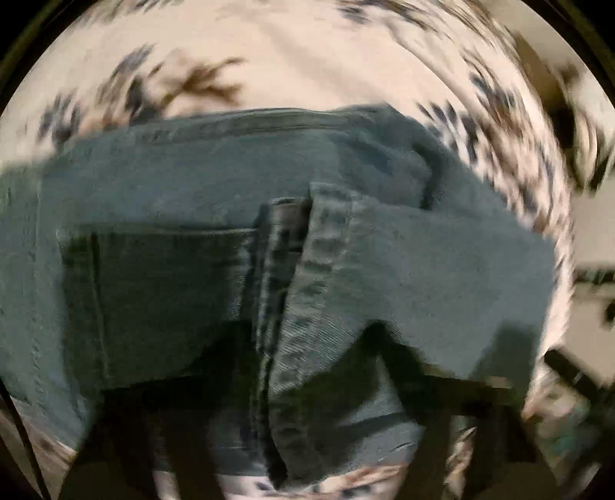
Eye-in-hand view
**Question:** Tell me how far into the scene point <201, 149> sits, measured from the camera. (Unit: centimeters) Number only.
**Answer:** 10.6

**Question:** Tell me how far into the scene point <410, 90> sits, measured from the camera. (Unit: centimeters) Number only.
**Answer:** 15.3

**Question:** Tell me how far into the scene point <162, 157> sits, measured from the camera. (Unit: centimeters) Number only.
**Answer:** 10.4

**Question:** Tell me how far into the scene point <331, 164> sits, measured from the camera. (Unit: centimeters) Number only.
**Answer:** 11.7

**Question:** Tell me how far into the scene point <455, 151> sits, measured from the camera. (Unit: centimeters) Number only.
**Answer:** 16.2

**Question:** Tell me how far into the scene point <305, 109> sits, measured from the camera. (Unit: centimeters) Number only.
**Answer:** 12.8

